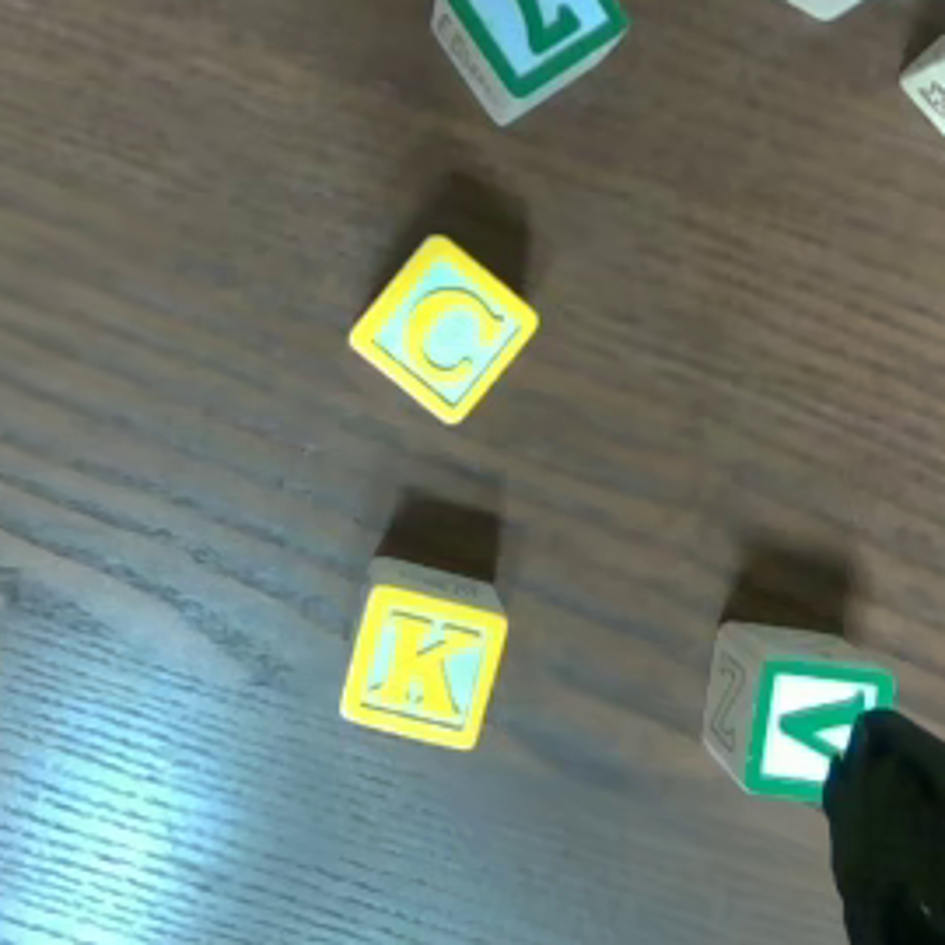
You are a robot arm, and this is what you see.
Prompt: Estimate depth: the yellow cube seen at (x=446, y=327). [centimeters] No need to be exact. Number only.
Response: 24

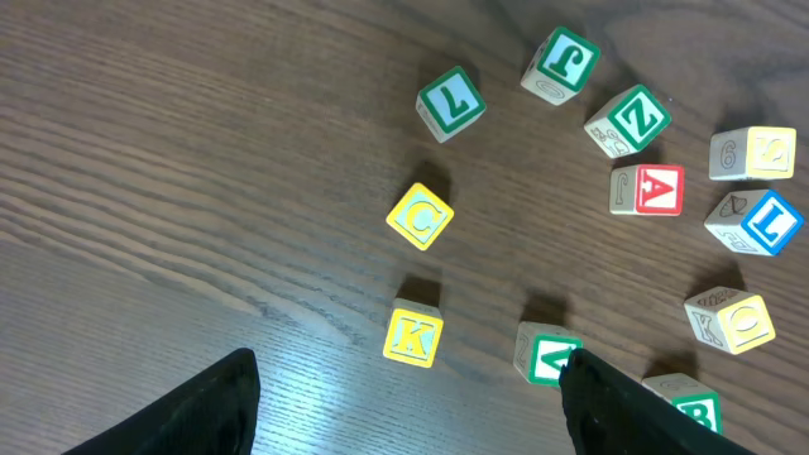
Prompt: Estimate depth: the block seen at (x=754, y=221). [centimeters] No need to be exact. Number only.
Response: 25

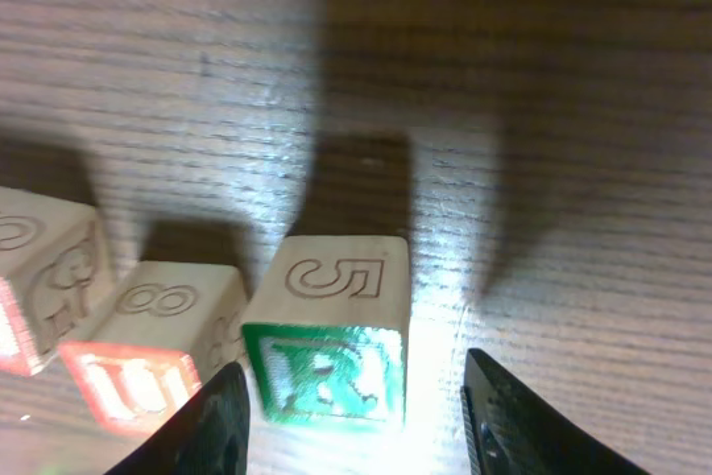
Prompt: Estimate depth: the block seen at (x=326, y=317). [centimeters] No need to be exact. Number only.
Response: 8

